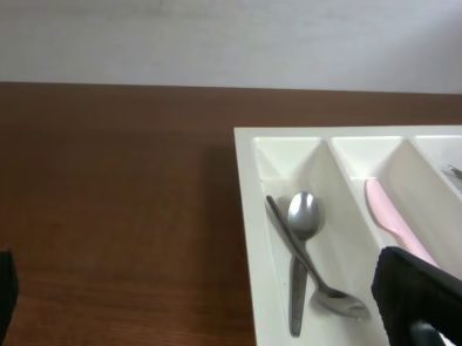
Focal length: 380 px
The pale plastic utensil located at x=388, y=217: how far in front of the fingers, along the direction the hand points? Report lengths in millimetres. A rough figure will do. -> 208
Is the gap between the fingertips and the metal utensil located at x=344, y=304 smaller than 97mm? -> No
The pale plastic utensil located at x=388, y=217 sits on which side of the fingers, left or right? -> right
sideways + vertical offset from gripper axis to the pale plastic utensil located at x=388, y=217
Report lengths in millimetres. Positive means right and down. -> [174, 148]
